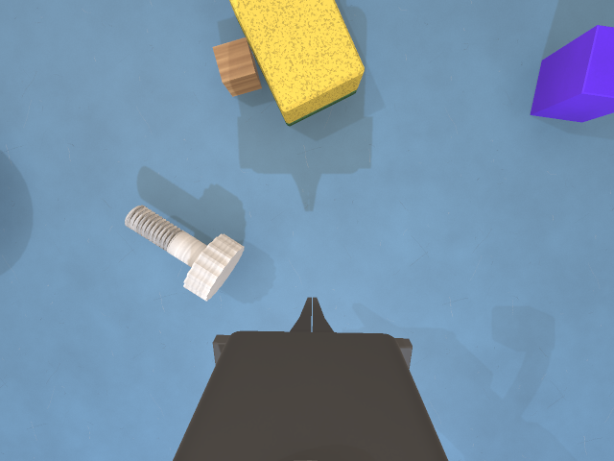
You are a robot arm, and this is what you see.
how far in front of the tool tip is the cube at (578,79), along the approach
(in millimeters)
Close to 49 millimeters.
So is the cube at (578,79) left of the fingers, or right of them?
Right.
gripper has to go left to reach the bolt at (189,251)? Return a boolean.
True
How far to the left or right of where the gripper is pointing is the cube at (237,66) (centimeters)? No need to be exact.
5 centimeters left, roughly.
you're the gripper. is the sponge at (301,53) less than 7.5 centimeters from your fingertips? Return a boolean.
False
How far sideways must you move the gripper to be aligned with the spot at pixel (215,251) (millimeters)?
Around 67 millimeters left.
